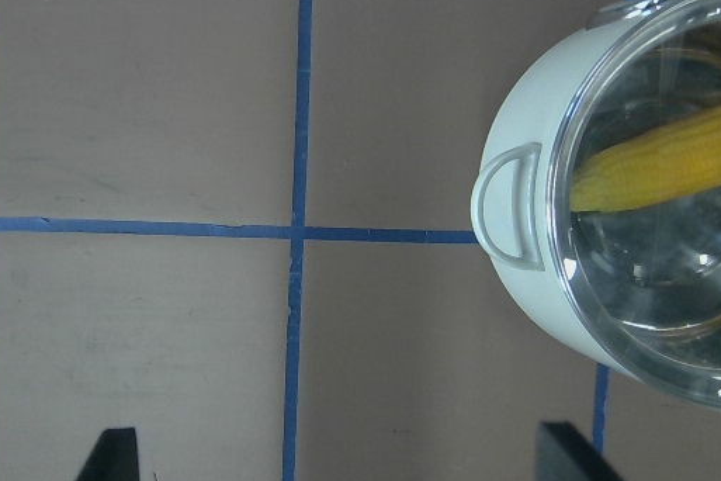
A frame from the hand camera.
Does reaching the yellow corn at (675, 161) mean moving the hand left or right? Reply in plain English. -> In this image, the yellow corn at (675, 161) sits on the gripper's right.
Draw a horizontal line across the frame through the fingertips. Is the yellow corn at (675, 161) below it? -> No.
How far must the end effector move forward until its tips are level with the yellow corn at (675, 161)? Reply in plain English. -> Measured along the approach axis, the fingertips are short of the yellow corn at (675, 161) by 0.245 m.
